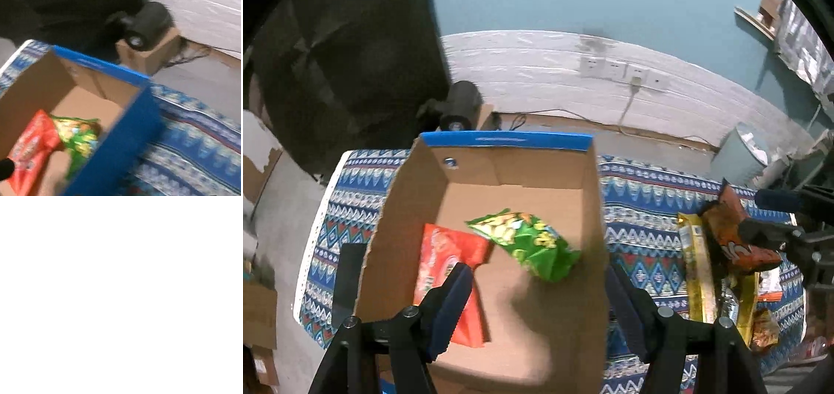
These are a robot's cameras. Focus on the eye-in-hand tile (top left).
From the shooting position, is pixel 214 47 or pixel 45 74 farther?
pixel 214 47

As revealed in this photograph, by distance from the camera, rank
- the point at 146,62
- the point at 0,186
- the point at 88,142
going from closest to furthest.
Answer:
the point at 88,142, the point at 0,186, the point at 146,62

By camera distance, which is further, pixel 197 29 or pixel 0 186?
pixel 197 29

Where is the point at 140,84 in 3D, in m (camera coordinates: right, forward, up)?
(0.025, 0.278, 0.018)

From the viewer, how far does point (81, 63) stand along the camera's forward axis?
352 mm

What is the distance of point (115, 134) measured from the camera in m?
0.240

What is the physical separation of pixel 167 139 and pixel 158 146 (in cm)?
1.7

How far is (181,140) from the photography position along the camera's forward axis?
0.297 metres

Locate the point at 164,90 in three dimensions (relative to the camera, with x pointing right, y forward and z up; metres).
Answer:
(0.075, 0.372, 0.013)

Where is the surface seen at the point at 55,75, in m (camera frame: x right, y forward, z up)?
(-0.128, 0.415, 0.048)

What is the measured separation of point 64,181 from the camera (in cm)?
33.0

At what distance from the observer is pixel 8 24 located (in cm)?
69.3

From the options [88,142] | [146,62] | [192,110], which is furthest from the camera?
[146,62]

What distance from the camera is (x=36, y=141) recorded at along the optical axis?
345mm

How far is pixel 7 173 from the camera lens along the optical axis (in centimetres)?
15.6

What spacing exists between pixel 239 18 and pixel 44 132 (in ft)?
2.412

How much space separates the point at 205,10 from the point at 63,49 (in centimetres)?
63.9

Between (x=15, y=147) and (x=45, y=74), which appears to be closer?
(x=15, y=147)

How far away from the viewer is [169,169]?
27.6 centimetres

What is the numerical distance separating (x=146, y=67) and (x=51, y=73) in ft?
1.707

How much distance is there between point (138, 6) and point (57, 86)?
0.642 m

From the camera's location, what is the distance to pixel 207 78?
83.8cm

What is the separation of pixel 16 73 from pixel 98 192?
1.454 feet
